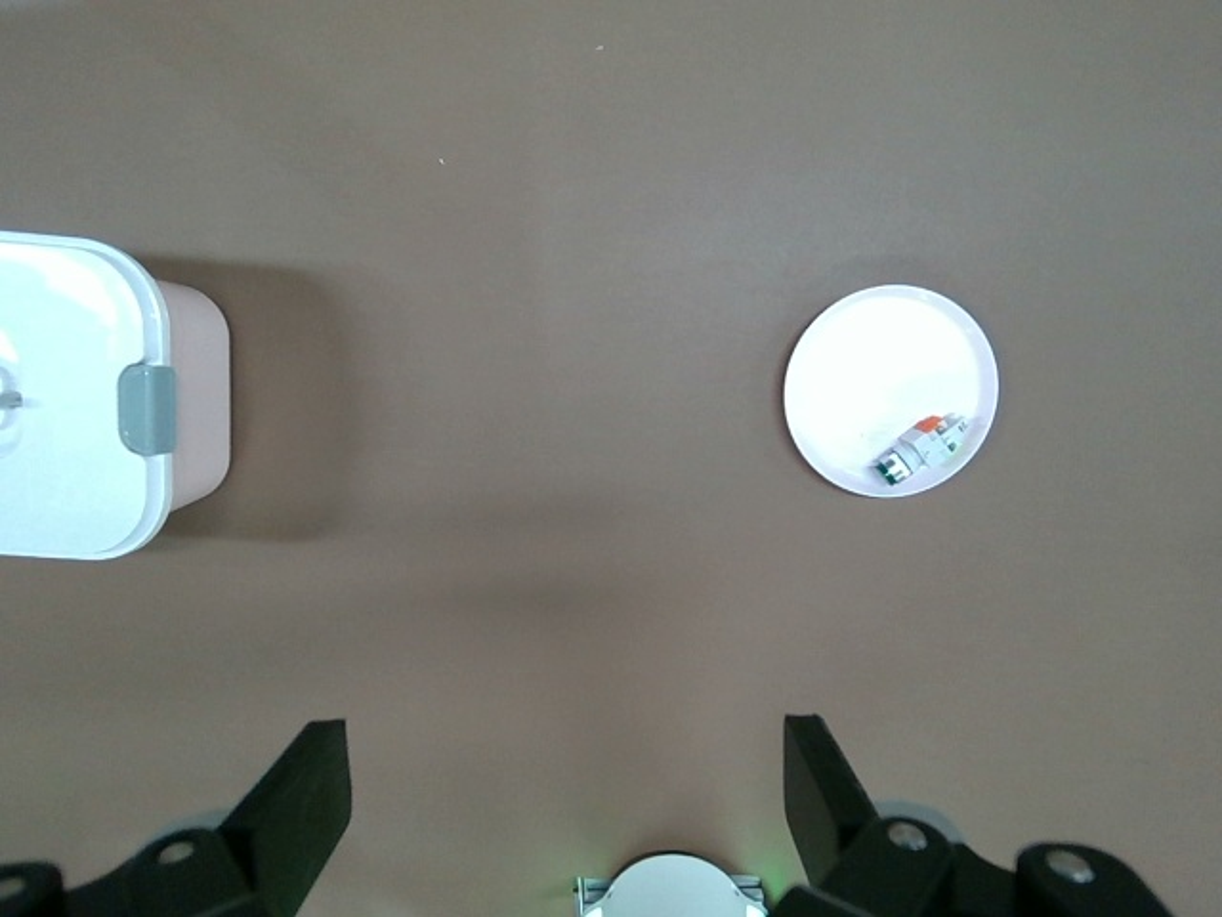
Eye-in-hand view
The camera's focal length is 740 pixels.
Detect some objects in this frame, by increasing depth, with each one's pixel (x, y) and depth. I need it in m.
white plastic container: [115, 377]; 0.532 m
small toy ambulance: [934, 440]; 0.636 m
white round plate: [877, 362]; 0.651 m

